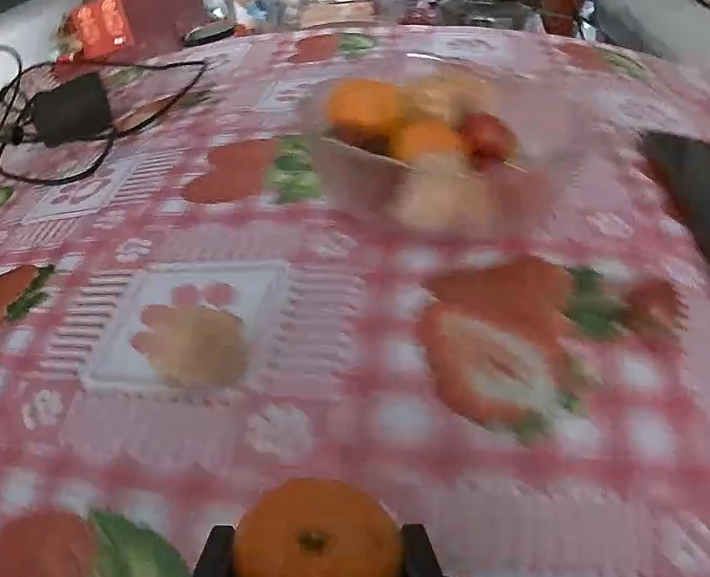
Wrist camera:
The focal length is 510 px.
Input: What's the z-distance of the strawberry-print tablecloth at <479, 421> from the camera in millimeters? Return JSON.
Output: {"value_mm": 147}
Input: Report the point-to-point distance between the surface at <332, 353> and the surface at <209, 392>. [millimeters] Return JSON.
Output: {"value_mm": 44}
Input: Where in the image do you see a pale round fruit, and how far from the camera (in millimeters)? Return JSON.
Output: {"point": [201, 345], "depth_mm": 181}
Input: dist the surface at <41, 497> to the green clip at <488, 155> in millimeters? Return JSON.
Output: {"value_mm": null}
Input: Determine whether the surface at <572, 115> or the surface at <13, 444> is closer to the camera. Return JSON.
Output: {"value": "surface at <13, 444>"}
